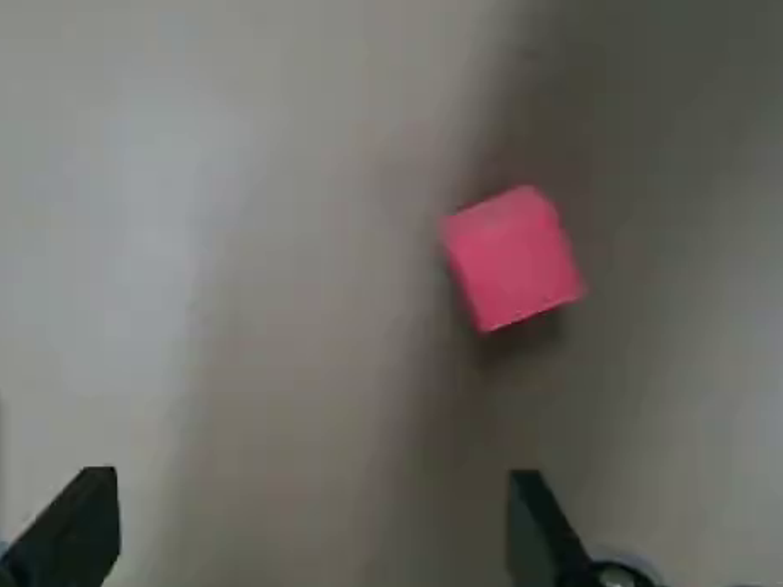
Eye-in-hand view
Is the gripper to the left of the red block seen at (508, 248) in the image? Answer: Yes
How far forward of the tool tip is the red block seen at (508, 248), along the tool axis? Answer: Roughly 21.7 cm.
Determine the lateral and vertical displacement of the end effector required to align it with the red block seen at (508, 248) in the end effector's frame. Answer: 9.2 cm right, 3.3 cm up.
